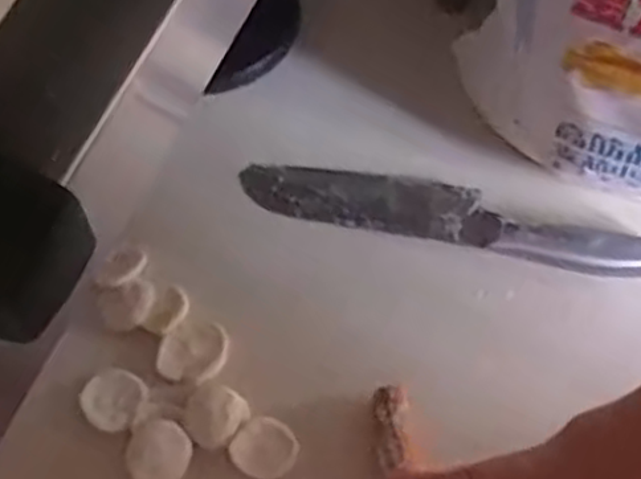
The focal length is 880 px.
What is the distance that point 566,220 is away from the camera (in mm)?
595

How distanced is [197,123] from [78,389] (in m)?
0.206

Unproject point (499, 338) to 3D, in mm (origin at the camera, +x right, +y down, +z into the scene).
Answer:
(119, 66, 585)

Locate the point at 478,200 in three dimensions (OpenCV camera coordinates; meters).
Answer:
(0.108, -0.027, 0.605)

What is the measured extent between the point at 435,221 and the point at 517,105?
3.70 inches

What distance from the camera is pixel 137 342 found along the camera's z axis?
1.824 feet

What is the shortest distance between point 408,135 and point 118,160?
208 mm

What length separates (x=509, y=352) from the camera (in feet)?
1.915

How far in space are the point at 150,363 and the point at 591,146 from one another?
0.306 metres

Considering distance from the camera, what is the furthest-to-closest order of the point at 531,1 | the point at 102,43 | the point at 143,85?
the point at 143,85, the point at 102,43, the point at 531,1

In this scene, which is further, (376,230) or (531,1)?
(376,230)

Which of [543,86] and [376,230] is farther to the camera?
[376,230]

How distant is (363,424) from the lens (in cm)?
53.7

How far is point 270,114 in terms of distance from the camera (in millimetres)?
635

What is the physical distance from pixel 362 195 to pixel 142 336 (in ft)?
0.584

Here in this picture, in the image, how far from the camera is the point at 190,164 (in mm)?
619

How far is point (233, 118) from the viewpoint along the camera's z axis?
0.632 m

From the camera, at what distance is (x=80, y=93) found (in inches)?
22.88

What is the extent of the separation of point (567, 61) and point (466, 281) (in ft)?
0.524

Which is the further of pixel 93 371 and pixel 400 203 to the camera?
pixel 400 203

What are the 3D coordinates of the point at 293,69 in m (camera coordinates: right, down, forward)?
(-0.020, -0.126, 0.653)

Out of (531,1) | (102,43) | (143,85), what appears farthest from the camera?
(143,85)

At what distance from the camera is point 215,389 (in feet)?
1.758
